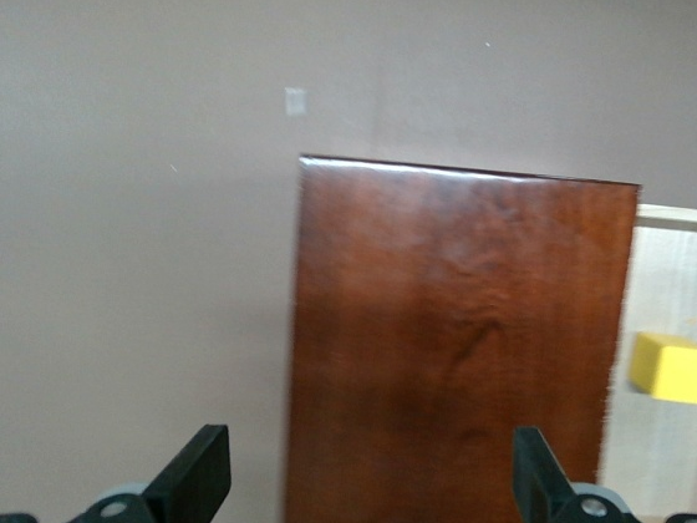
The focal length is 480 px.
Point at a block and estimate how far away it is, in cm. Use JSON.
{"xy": [672, 367], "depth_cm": 42.0}
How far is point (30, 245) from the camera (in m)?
0.584
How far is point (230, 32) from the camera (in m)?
0.552
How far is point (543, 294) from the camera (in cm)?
36.9
